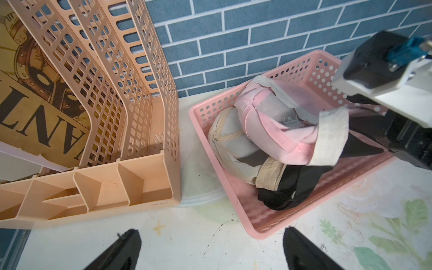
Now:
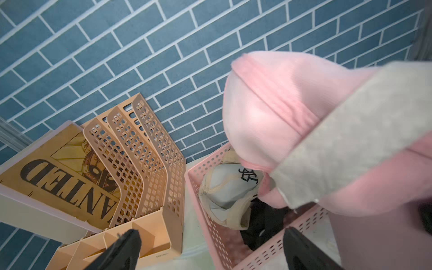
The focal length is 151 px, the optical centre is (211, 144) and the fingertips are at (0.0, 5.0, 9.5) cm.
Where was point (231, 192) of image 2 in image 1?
[250, 144]
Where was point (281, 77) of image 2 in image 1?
out of view
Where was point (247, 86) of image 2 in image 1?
out of view
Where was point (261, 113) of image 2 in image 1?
out of view
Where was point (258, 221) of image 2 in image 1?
[289, 181]
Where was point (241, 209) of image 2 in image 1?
[278, 168]
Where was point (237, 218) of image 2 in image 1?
[273, 179]
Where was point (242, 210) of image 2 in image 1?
[279, 170]
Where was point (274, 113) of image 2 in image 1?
out of view
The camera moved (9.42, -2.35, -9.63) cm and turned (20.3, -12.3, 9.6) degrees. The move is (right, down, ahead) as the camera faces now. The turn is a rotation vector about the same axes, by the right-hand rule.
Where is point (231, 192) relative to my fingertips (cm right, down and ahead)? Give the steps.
Match in image 1: (250, 144)
Lens distortion: small
Corrected for the turn = (250, 144) rotated by (-20.3, 12.3, -9.6) degrees = (295, 191)
Disparity in x = 295 - 231 = 64 px
Pixels from centre = 295 - 211 = 84 px
Depth = (focal length × move right - pixels from centre × move ahead) / disparity = (151 × 9.42 - 84 × (-9.63)) / 64 = (1422.42 - (-808.92)) / 64 = 2231.34 / 64 = 34.9 cm
Right of the camera ≈ 4.8 cm
Down from the camera ≈ 10.3 cm
Offset = (right, down, depth) - fingertips = (4.8, 10.3, 34.9) - (0.0, 5.0, 9.5) = (4.8, 5.3, 25.4) cm
If I closed now, would that point be between the fingertips? no
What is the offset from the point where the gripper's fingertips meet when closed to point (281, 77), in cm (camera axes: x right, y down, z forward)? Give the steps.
Match in image 1: out of view, so can't triangulate
Depth ≈ 9.9 cm
Right of the camera ≈ 4.6 cm
Down from the camera ≈ -4.2 cm
Offset = (right, down, depth) - fingertips = (4.6, -4.2, 9.9) - (0.0, 5.0, 9.5) = (4.6, -9.2, 0.4) cm
If I closed now, would that point be between the fingertips? no
